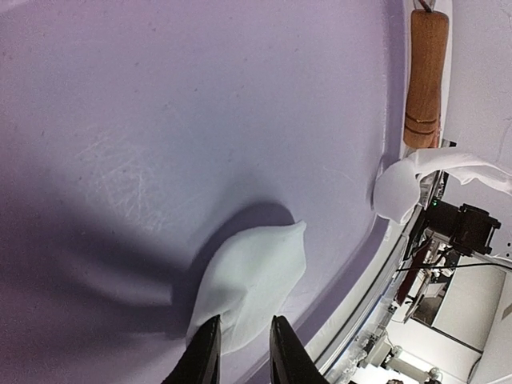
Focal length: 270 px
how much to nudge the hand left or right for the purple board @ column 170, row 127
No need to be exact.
Left by 2cm.

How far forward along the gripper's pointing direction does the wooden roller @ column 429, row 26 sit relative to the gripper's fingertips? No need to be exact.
10cm.

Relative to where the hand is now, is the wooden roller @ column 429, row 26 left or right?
Right.

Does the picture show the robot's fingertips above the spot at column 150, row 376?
Yes.

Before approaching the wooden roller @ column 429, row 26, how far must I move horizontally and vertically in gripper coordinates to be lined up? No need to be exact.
Right by 12cm / up by 13cm.

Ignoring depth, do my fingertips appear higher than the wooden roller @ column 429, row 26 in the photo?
No.

